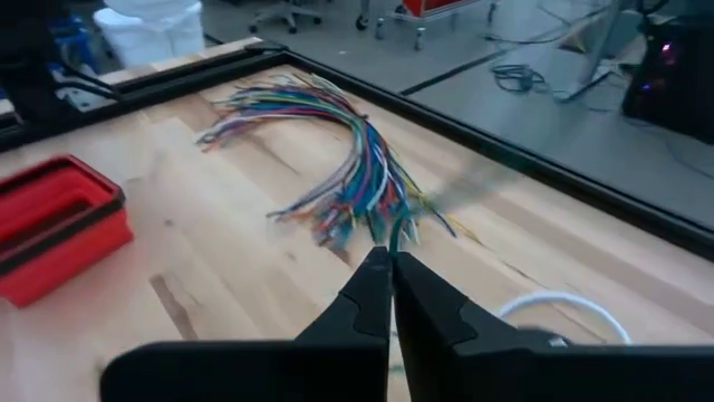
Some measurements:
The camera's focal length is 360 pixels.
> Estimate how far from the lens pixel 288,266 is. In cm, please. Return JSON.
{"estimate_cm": 30.7}
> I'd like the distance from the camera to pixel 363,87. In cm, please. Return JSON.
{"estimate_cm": 53.8}
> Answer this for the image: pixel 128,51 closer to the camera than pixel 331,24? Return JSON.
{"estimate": true}
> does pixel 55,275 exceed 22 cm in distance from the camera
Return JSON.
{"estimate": true}
